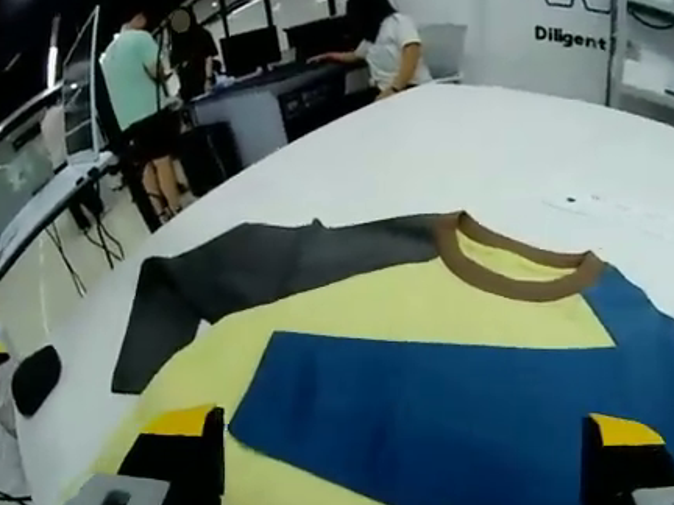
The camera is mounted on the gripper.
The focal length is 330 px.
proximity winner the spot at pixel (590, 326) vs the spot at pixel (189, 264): The spot at pixel (590, 326)
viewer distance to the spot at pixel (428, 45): 165.8 centimetres
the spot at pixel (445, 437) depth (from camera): 14.6 centimetres
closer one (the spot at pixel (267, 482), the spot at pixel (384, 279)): The spot at pixel (267, 482)
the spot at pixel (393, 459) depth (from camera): 14.5 centimetres
